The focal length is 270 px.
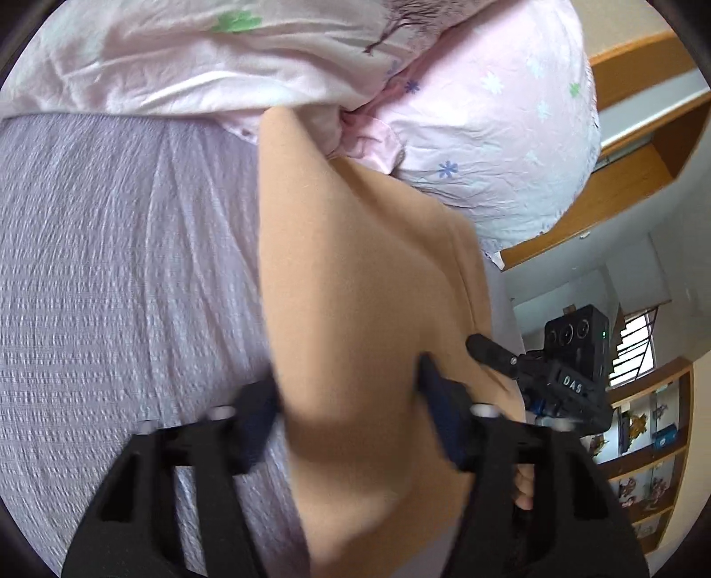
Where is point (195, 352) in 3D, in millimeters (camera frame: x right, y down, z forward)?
(-61, 24, 92)

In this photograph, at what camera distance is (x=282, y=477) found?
94mm

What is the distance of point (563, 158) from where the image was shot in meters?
0.242

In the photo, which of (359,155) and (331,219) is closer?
(331,219)

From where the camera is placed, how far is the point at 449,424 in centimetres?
7.9

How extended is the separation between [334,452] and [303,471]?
0.016 metres

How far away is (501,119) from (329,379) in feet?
0.860

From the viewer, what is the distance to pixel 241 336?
0.359ft

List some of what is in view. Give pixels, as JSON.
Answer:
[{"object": "lilac bed sheet", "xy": [111, 276]}, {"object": "crumpled pink flowered duvet", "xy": [267, 58]}, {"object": "tan fleece garment", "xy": [365, 276]}]

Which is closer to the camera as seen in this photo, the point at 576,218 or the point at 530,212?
the point at 530,212

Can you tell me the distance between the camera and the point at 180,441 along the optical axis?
0.201 feet

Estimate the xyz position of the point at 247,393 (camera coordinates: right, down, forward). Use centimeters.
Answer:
(-3.7, 3.6, 8.7)

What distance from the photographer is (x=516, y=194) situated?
29.1 cm

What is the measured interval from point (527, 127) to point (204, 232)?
296mm

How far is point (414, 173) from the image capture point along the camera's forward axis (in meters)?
0.258

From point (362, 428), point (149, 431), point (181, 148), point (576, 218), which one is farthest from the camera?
point (576, 218)

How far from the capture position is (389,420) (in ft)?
0.334

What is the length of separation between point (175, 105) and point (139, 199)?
0.201 ft
